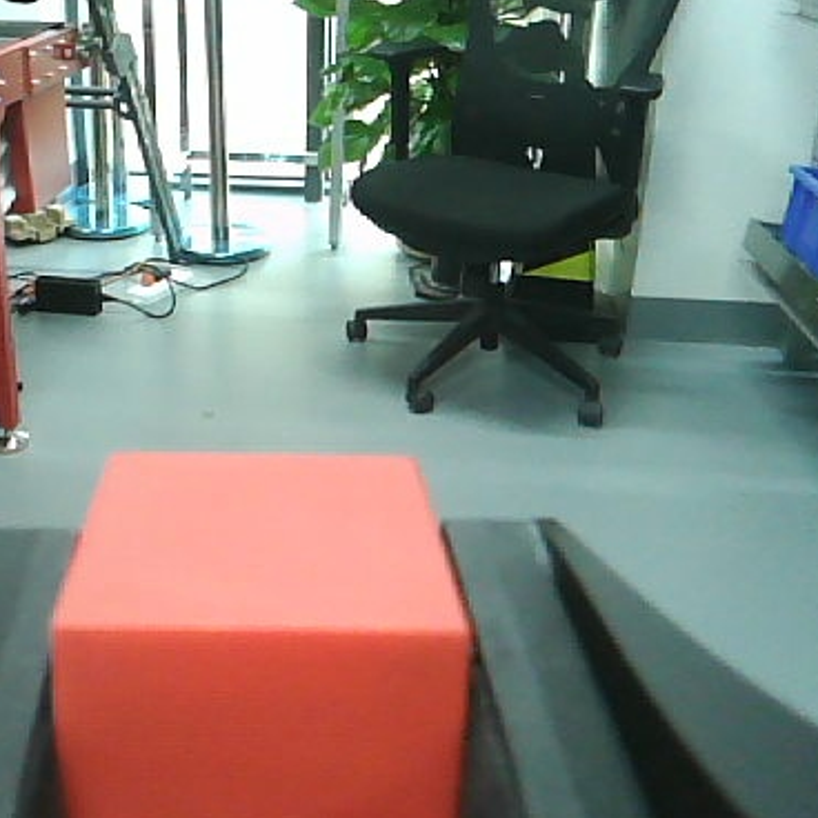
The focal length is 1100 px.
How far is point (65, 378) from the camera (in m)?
2.506
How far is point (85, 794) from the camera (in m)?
0.090
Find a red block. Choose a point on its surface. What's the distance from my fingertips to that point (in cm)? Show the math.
Where the fingertips would meet: at (249, 570), depth ~ 12.0 cm
Red block: at (263, 623), depth ~ 8.4 cm
Forward = object depth - fingertip depth = 8.4 - 12.0 = -3.6 cm
Right of the fingertips ~ 0.1 cm
Down from the fingertips ~ -0.5 cm
Distance = sqrt(forward**2 + right**2 + down**2) = sqrt((-3.6)**2 + 0.1**2 + (-0.5)**2) = 3.6 cm
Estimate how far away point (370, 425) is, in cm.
230.9
